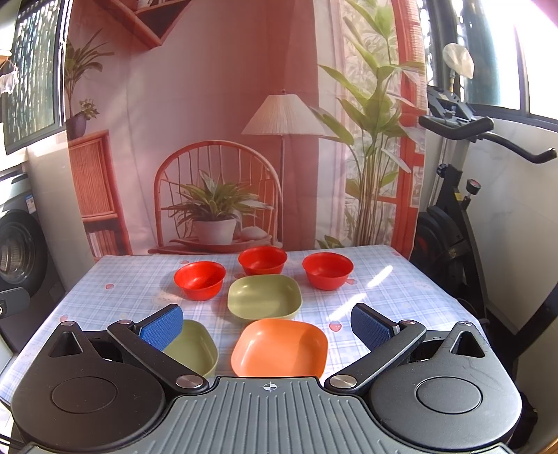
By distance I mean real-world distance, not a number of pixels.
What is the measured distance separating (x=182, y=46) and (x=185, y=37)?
1.40 inches

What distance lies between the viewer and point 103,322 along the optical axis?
492mm

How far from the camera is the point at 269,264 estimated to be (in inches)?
27.13

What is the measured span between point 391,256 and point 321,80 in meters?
0.576

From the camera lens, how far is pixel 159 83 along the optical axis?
64.1cm

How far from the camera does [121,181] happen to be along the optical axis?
0.773 meters

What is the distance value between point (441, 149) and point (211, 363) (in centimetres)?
137.6

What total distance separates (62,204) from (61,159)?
0.879 ft

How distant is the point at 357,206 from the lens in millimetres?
862

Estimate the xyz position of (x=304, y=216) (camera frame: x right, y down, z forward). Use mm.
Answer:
(119, -92, 881)

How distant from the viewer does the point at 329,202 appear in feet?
2.808

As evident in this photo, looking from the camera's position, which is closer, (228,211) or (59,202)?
(228,211)

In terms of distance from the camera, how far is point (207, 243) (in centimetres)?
89.3

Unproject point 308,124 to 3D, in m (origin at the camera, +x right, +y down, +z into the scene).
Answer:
(0.118, -0.361, 0.730)

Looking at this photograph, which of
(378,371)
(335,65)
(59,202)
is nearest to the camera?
(378,371)

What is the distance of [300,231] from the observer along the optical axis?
2.982ft

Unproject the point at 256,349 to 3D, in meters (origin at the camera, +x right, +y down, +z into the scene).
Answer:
(-0.023, 0.190, 0.439)

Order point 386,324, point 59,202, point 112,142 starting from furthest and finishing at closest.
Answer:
point 59,202
point 112,142
point 386,324

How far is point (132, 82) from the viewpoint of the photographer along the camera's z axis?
0.626 meters

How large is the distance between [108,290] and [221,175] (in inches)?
19.11

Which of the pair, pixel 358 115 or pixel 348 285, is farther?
pixel 358 115

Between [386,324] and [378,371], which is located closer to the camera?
[378,371]

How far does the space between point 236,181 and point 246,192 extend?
0.047 m
